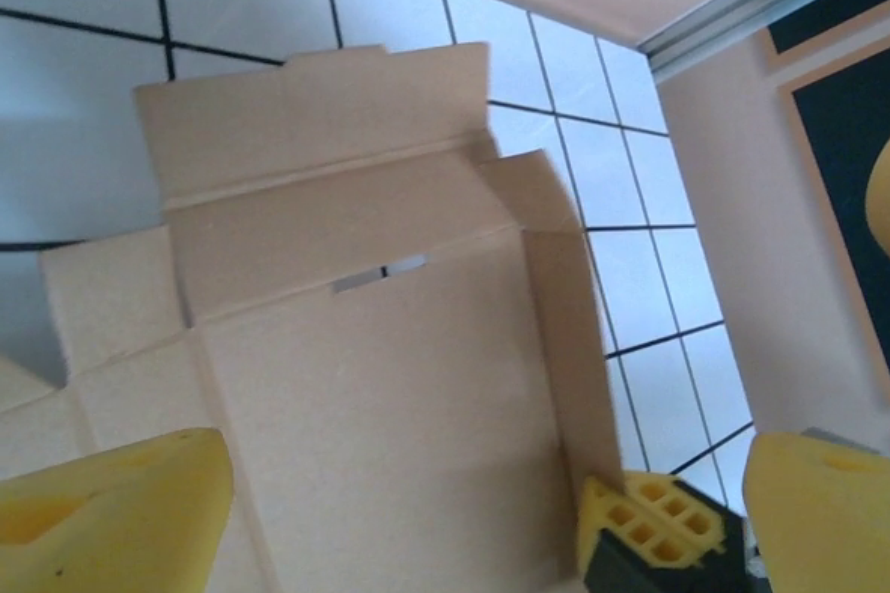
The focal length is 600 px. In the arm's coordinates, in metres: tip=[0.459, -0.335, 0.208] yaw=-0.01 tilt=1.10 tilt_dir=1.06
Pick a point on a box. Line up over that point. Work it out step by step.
Box: at (416, 416)
Going straight down, the gripper lands at: (131, 490)
Offset right in the image ≈ 0.086 m
Offset up in the image ≈ 0.031 m
Image right, in the arm's axes = (cos(yaw), sin(yaw)) = (cos(-0.01), sin(-0.01)) = (1.000, -0.010)
Image up, in the arm's axes = (-sin(yaw), cos(yaw)) = (0.010, 1.000)
Move = offset right × image right + offset up × image up = 0.086 × (1.000, -0.010) + 0.031 × (0.010, 1.000) = (0.086, 0.030) m
Target = tip + move = (0.459, -0.335) + (0.086, 0.030) = (0.545, -0.305) m
Length of the move = √(0.086² + 0.030²) = 0.091 m
Lined up to begin with (within 0.02 m)? 0.091 ≥ 0.02, so no
